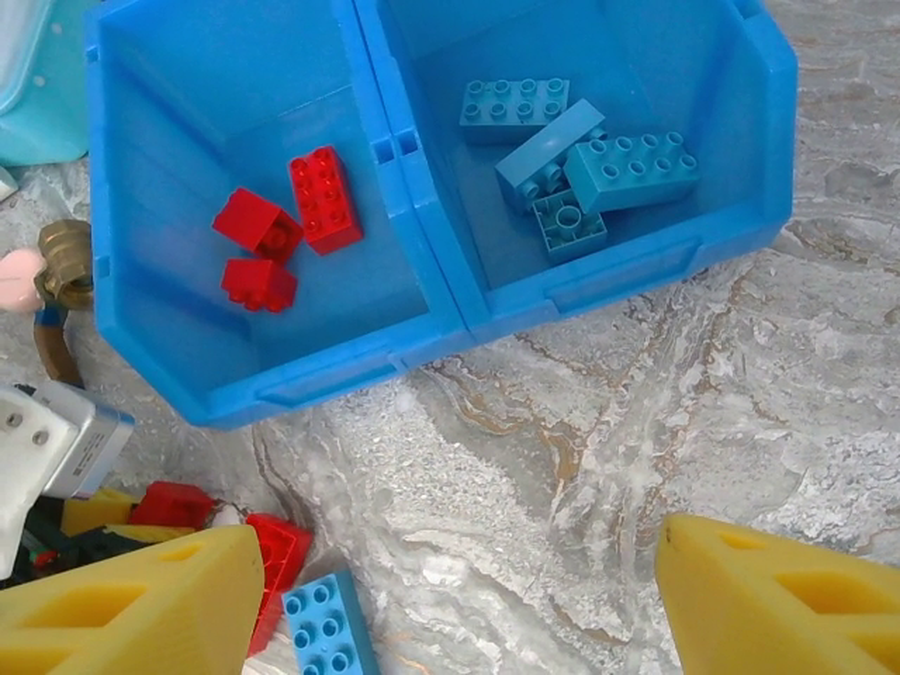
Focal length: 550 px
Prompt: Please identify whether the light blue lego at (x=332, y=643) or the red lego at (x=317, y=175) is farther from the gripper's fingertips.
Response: the red lego

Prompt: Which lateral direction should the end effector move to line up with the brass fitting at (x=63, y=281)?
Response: left

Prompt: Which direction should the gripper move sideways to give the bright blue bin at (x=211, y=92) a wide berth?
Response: right

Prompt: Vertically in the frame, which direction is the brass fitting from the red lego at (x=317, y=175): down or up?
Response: down

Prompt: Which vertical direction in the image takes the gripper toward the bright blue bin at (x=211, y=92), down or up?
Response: up

